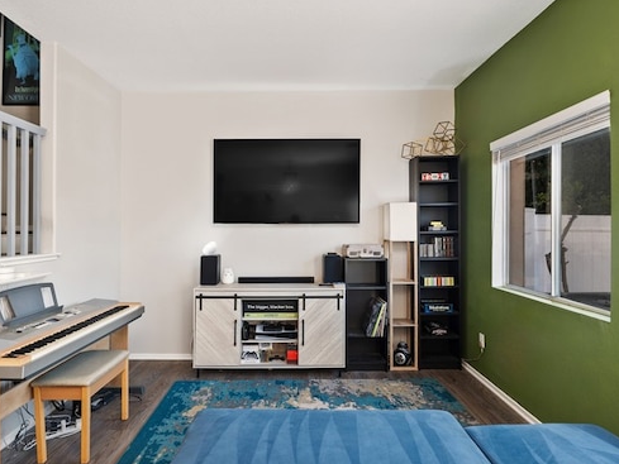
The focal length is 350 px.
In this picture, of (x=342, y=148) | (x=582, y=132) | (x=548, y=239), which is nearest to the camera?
(x=582, y=132)

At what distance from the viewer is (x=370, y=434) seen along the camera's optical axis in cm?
148

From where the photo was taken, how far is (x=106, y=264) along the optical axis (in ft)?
10.5

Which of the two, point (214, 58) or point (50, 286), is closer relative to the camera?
point (50, 286)

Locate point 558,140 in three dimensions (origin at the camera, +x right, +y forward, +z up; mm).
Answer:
(1542, 2303, 568)

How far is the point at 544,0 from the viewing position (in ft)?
7.24

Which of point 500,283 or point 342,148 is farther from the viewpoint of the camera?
point 342,148

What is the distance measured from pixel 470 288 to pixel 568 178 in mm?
1343

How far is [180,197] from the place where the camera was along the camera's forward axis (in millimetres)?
3506

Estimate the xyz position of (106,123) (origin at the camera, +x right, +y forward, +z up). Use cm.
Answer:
(-190, 319, 102)

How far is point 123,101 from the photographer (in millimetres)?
3463

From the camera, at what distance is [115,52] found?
2.68m

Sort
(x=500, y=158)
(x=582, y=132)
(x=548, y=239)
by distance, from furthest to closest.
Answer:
(x=500, y=158) → (x=548, y=239) → (x=582, y=132)

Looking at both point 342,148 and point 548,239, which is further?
point 342,148

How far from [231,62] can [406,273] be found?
253 centimetres

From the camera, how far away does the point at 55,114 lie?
2.47 m

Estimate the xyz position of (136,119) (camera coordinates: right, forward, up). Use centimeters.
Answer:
(-176, 348, 114)

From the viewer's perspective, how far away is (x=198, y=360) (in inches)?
121

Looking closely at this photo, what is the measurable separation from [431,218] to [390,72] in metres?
1.42

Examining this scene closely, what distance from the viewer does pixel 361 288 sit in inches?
129

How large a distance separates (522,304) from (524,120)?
1.27 meters

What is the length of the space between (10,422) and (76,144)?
1.97m

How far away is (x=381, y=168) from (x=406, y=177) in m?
0.27
